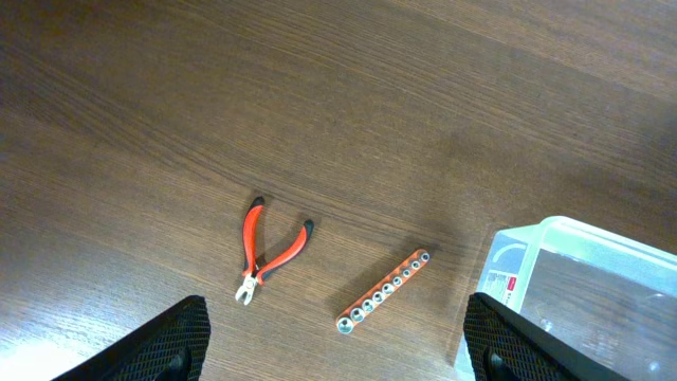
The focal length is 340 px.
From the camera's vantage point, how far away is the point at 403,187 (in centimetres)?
38.3

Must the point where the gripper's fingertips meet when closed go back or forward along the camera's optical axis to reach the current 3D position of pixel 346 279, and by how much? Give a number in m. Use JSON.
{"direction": "forward", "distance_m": 0.272}

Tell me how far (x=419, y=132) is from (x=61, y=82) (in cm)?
40.8

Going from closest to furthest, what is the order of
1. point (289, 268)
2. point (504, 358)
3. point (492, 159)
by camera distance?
point (504, 358) < point (289, 268) < point (492, 159)

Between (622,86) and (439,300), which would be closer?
(439,300)

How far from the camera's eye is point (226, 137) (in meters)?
0.38

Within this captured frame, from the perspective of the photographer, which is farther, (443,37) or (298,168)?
(443,37)

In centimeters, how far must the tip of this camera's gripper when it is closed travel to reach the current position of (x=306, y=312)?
28.4

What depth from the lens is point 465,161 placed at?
390 mm

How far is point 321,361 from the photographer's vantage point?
35.6 cm

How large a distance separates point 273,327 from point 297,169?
16.9cm

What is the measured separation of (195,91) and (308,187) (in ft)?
0.56

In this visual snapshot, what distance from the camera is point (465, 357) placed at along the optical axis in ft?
1.19

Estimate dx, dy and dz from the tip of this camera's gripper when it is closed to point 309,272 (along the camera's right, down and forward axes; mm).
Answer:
(-31, 53, 272)

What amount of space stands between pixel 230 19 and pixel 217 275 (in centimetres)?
29.3

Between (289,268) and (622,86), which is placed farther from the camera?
(622,86)

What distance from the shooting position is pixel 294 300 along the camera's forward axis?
14.27 inches

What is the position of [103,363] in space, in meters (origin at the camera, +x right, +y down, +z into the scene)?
(-0.041, 0.030, 0.059)

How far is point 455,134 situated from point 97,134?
40.1 centimetres

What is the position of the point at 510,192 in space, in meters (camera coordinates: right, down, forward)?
(0.193, 0.001, 0.387)

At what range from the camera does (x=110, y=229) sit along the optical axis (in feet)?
1.19

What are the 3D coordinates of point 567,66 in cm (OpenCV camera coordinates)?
(27.5, -15.1, 41.1)

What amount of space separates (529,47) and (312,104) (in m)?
0.27

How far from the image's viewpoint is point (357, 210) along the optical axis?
0.38 meters

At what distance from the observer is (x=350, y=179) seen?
381 mm

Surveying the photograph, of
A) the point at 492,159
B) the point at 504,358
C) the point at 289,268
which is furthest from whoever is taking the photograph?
the point at 492,159

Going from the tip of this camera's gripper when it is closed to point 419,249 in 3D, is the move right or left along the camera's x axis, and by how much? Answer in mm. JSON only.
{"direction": "right", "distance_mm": 87}
